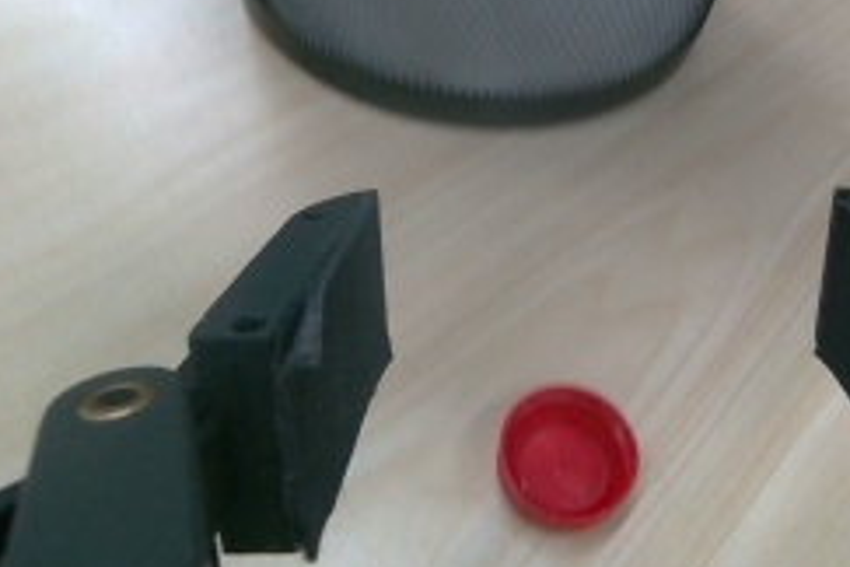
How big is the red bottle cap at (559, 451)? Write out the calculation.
Physical size ≈ 3.2 cm
Endpoints: (515, 407), (614, 506)
Size in pixels = √((614 - 515)² + (506 - 407)²) = 140 px
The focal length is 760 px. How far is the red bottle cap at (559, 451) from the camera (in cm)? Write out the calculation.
Depth = focal length × physical size / size in pixels = 760 × 3.2 / 140 = 17.4 cm
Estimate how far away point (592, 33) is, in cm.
23.8
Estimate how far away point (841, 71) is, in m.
0.31
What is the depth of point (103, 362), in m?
0.18
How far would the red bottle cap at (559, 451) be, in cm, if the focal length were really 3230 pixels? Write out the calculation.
Depth = focal length × physical size / size in pixels = 3230 × 3.2 / 140 = 73.8 cm
